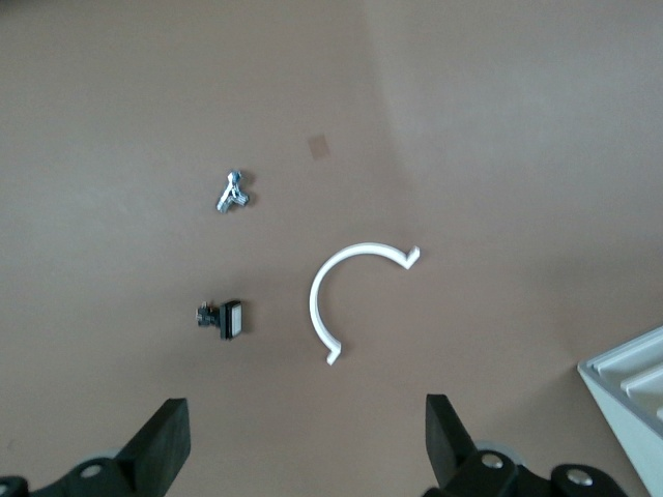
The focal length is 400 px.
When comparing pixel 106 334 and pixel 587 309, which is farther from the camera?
pixel 106 334

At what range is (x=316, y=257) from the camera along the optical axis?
1.829 ft

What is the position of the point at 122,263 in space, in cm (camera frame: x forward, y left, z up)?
(58.5, 31.0, -1.5)

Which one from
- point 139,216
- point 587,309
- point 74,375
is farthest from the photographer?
point 74,375

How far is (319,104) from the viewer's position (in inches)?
20.75

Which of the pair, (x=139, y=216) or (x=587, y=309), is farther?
(x=139, y=216)

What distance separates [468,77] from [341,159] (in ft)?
0.628

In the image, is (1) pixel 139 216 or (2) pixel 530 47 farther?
(1) pixel 139 216

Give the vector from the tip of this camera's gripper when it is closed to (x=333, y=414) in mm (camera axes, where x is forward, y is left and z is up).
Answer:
(425, -8, -176)

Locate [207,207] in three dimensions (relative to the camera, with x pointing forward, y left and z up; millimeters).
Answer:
(561, 178, 64)

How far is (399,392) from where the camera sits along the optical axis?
0.576 metres

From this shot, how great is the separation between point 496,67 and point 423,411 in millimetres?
474

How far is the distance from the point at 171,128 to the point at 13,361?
44.7cm

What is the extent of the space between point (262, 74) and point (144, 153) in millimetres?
199

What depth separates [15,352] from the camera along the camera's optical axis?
622 mm

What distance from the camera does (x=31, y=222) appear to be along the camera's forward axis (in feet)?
1.929

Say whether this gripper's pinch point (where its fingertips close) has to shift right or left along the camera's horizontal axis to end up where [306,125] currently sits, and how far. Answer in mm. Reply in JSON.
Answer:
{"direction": "left", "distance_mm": 28}

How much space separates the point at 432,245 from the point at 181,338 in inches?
15.23

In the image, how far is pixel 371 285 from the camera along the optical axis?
556 millimetres

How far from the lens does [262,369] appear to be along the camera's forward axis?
58.9cm

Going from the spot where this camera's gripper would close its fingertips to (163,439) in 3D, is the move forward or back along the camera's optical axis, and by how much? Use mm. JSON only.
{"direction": "back", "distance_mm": 36}

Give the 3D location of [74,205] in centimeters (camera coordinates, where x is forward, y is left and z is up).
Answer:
(57.8, 37.9, 6.9)

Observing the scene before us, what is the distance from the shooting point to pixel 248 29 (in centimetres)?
52.1

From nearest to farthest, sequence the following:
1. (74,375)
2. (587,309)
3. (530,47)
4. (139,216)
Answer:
1. (530,47)
2. (587,309)
3. (139,216)
4. (74,375)

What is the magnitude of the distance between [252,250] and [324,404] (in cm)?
24.9

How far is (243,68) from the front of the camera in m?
0.529

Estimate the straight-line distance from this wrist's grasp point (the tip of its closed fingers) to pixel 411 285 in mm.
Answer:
404
